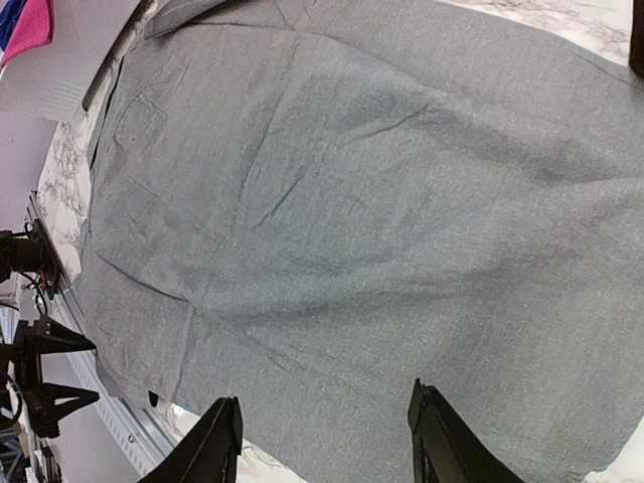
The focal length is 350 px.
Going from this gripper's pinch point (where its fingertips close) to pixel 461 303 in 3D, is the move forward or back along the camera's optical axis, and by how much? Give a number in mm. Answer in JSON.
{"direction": "forward", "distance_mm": 86}

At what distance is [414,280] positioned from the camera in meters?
0.19

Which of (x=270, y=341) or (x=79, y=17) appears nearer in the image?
(x=270, y=341)

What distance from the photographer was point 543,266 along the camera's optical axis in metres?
0.16

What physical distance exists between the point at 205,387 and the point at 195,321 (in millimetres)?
60

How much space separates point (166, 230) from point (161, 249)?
0.02 m

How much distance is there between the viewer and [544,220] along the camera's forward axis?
0.16 metres

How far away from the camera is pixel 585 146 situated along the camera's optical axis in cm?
15.0

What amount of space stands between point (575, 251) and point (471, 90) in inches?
4.44

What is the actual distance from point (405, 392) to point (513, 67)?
21.1cm

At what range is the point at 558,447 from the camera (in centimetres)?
14.1

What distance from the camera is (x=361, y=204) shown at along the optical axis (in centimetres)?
21.4

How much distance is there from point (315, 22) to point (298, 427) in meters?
0.31

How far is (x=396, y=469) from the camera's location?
7.39 inches

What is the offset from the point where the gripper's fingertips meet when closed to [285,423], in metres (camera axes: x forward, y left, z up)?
(0.139, 0.022, -0.085)

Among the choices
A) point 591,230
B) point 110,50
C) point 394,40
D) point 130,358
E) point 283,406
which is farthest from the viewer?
point 110,50

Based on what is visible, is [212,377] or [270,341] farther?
[212,377]

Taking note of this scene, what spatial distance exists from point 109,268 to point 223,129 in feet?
0.72

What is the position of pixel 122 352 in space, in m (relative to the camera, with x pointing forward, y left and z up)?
(0.327, 0.209, -0.124)

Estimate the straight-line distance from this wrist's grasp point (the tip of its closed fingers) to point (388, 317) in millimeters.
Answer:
115

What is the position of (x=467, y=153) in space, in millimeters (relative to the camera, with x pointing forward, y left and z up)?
(184, -89, 50)

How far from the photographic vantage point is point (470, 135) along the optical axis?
0.18 meters

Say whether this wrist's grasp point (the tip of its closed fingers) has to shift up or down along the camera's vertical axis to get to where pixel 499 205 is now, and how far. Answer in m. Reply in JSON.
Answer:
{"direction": "up", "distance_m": 0.070}

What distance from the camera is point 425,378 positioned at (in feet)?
0.61

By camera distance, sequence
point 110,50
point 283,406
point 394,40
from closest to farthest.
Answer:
point 394,40 < point 283,406 < point 110,50

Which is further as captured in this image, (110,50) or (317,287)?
(110,50)

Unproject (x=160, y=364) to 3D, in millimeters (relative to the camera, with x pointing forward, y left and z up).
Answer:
(305, 151, -124)
